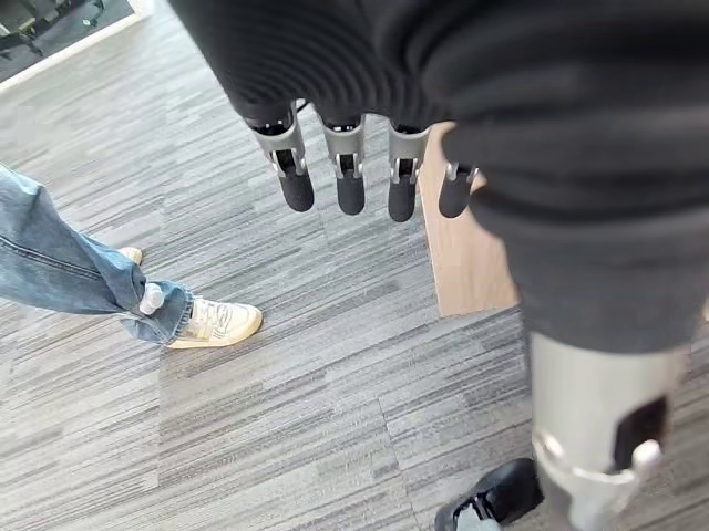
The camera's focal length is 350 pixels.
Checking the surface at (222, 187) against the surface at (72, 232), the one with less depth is the surface at (72, 232).
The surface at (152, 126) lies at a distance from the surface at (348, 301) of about 98.7 centimetres.
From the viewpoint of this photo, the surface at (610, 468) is 10.0 centimetres away.
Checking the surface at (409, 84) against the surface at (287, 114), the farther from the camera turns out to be the surface at (287, 114).
